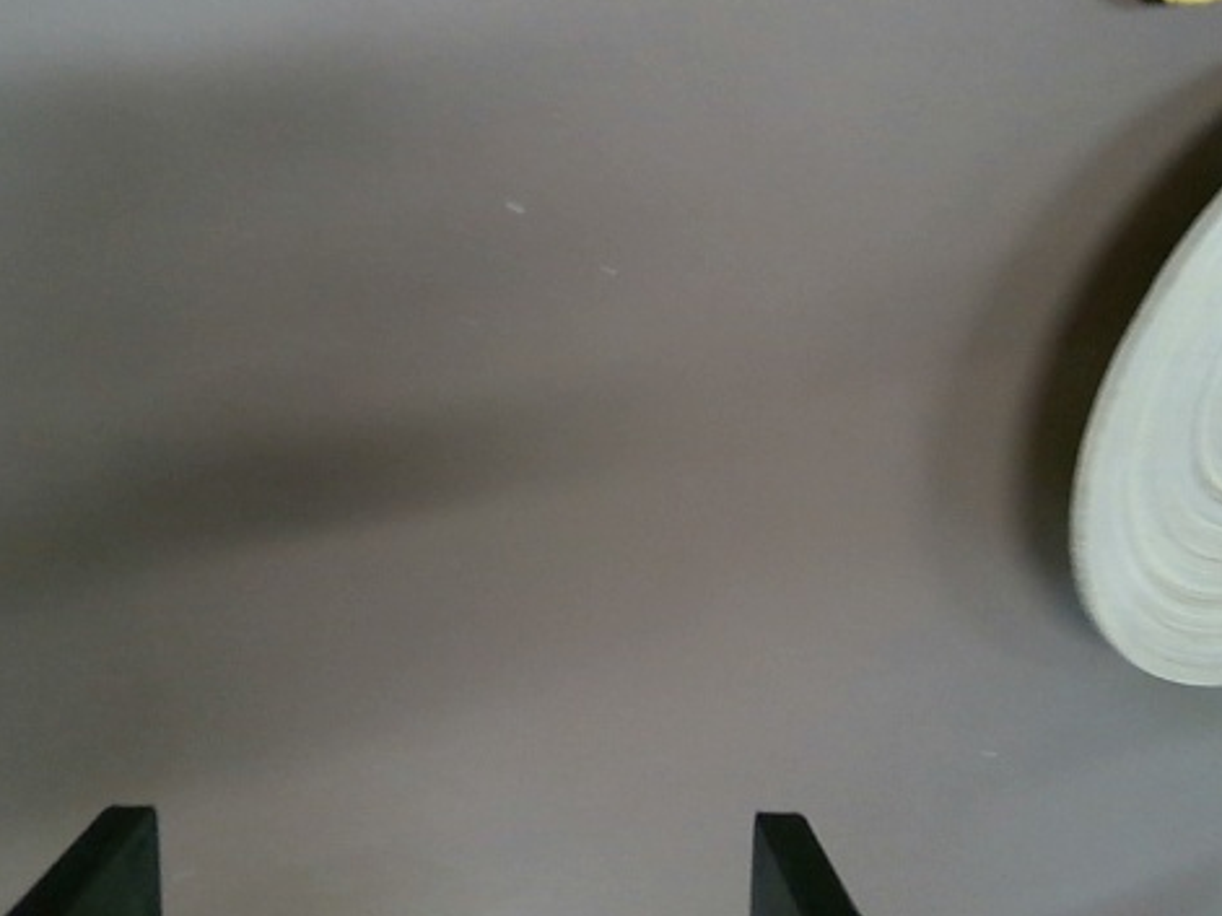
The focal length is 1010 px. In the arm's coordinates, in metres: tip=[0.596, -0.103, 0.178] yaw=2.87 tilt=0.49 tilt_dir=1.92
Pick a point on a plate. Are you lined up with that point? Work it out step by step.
Plate: pixel (1218, 494)
Where the gripper would land: (315, 388)
Gap right in the picture ≈ 0.388 m
Gap up in the picture ≈ -0.102 m
Picture right, in the arm's axes = (cos(yaw), sin(yaw)) = (cos(2.87), sin(2.87)) = (-0.963, 0.268)
Picture up, in the arm's axes = (-sin(yaw), cos(yaw)) = (-0.268, -0.963)
Move = gap right · picture right + gap up · picture up = 0.388 · (-0.963, 0.268) + (-0.102) · (-0.268, -0.963) = (-0.346, 0.202) m
New position = tip + move = (0.596, -0.103) + (-0.346, 0.202) = (0.250, 0.099) m
Length of the move = √((-0.346)² + 0.202²) = 0.401 m
Lined up (within 0.02 m)? 0.401 ≥ 0.02, so no
